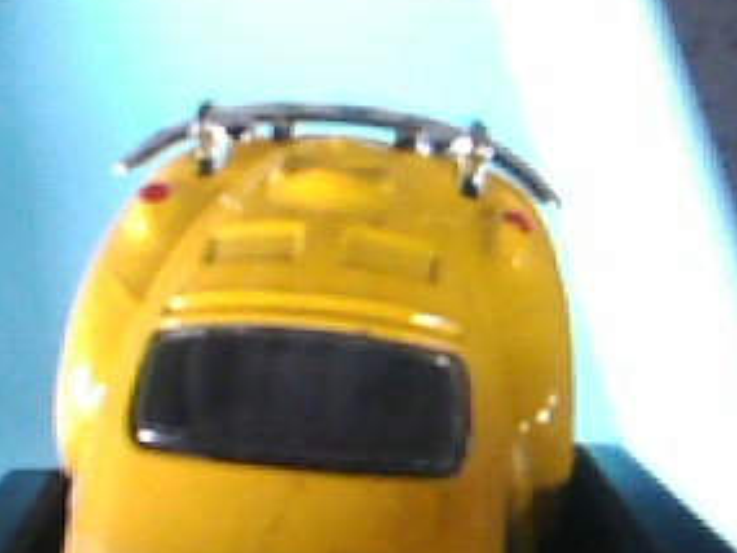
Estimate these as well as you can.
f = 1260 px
Find the distance between the surface at (195,543) and the surface at (37,541).
~1.6 cm
the depth at the surface at (140,231)?
~11.4 cm
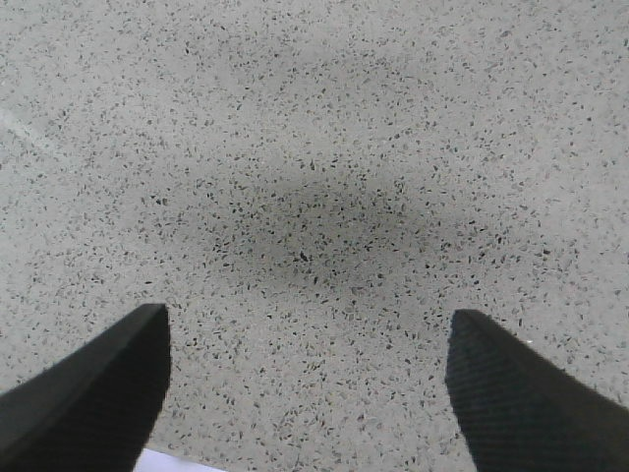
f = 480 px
Find the distance between the surface at (299,128) and the surface at (263,235).
~6.3 cm
the depth at the surface at (299,128)?
~26.7 cm
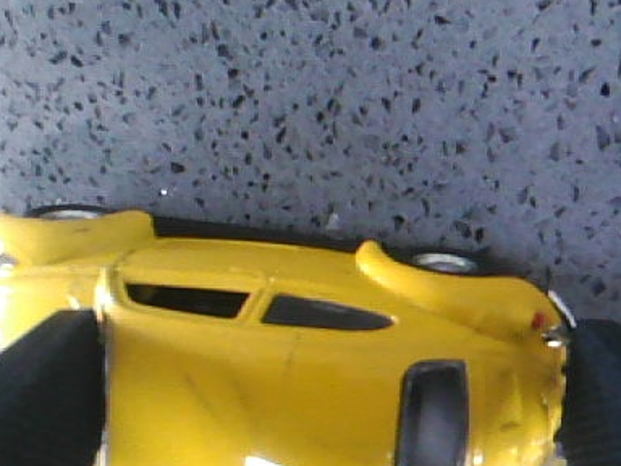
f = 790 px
Find the distance between the surface at (105,342) and the surface at (16,445).
~2.2 cm
the depth at the surface at (125,309)?
~11.3 cm
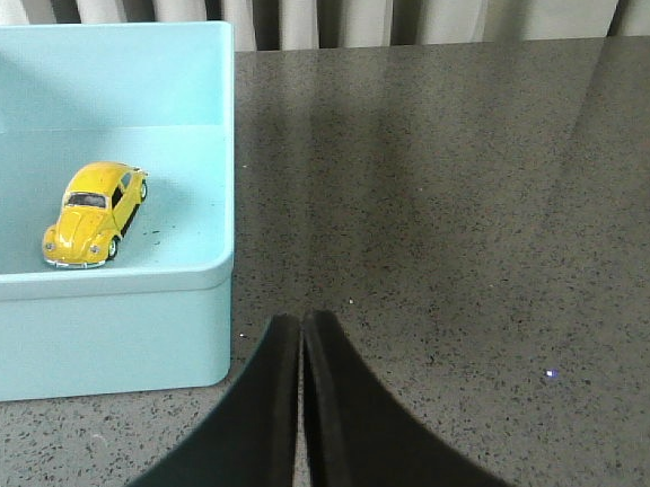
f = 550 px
Find the distance between the surface at (377,34) and the surface at (100,397).
~55.8 cm
the depth at the surface at (387,255)?
~41.0 cm
